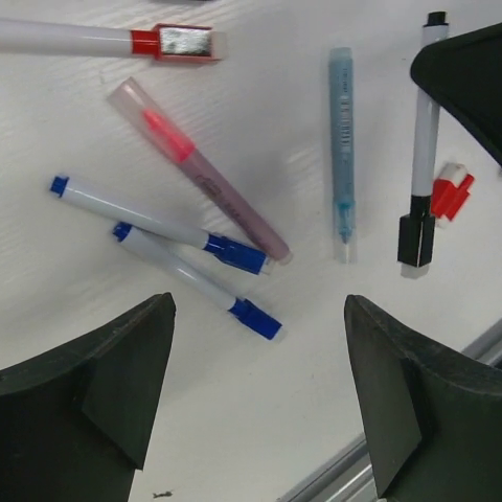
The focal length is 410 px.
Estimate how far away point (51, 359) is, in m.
0.087
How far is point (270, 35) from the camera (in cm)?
19.4
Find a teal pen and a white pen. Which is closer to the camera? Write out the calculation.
Teal pen: at (340, 56), depth: about 21.2 cm
White pen: at (142, 245), depth: about 18.8 cm
Compare the depths: 18.8 < 21.2
Closer: white pen
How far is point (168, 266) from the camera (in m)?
0.198
